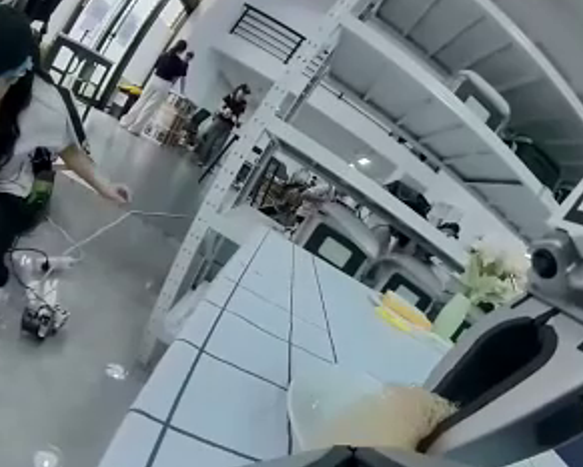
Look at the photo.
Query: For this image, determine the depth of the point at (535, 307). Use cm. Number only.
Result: 13.2
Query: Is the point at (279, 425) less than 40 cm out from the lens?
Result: yes
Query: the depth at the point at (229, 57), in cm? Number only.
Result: 656.9
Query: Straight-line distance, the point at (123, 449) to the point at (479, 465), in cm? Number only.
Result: 15.7
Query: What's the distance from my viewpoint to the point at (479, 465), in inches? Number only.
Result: 3.5
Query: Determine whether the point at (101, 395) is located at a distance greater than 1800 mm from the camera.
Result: no
